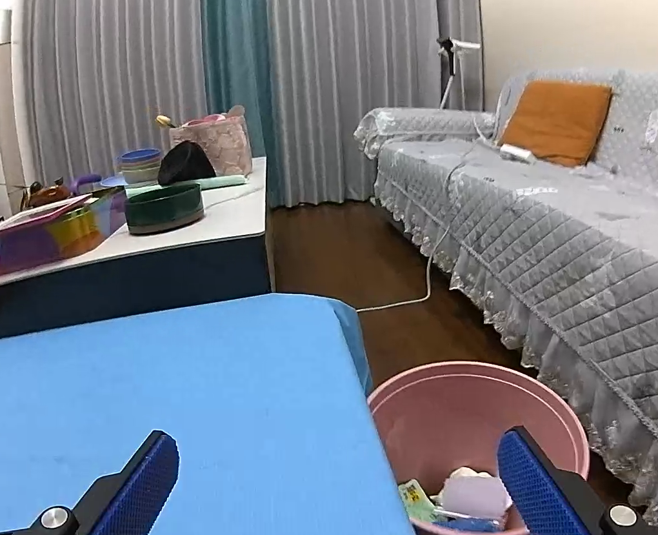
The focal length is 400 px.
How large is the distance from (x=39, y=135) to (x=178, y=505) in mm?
2606

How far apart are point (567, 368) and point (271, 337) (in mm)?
549

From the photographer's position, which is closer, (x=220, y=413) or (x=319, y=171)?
(x=220, y=413)

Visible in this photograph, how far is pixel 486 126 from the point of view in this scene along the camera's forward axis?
1.85m

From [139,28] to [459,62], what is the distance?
190.1 cm

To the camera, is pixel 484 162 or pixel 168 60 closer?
pixel 484 162

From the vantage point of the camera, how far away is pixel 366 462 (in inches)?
11.49

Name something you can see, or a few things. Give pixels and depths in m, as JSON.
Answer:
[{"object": "round pink plastic bin", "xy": [471, 393], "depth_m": 0.456}]

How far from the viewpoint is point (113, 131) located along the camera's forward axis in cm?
206.9

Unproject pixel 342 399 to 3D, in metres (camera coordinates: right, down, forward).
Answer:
(0.013, 0.127, 0.368)

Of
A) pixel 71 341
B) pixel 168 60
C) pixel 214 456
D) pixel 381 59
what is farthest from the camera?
pixel 381 59

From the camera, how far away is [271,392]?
38.4cm

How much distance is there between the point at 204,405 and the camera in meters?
0.37

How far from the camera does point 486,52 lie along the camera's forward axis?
2.15 metres

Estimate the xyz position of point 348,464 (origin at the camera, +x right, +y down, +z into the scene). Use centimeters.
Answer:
(1.6, 15.8, 29.2)

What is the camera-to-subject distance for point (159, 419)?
0.35 metres

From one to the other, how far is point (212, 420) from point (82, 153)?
2.40m

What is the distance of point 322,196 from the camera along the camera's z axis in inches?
96.63
